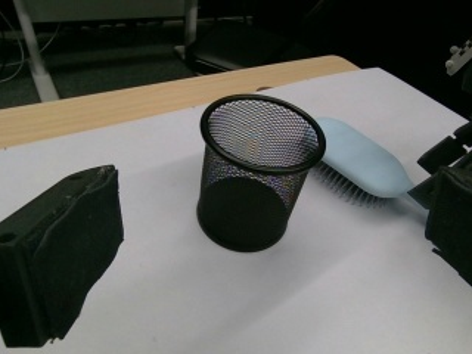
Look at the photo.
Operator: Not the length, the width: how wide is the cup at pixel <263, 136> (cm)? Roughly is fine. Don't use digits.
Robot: seven centimetres
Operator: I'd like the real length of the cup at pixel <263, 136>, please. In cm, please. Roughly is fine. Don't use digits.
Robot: thirteen centimetres
